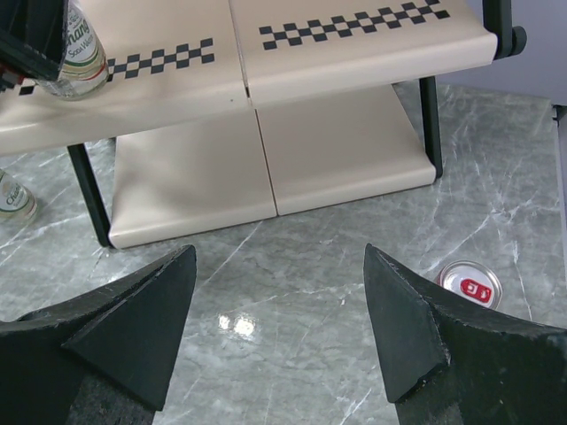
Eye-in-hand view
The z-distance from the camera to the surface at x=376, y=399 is 38 cm.
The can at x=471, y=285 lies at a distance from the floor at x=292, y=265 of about 21 cm.
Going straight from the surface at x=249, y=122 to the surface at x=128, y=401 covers 50 cm.
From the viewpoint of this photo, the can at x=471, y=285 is 35 cm away.
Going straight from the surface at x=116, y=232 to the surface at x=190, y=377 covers 22 cm.
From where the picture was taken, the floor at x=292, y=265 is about 46 cm away.
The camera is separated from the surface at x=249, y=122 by 56 cm.
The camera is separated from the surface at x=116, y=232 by 47 cm.
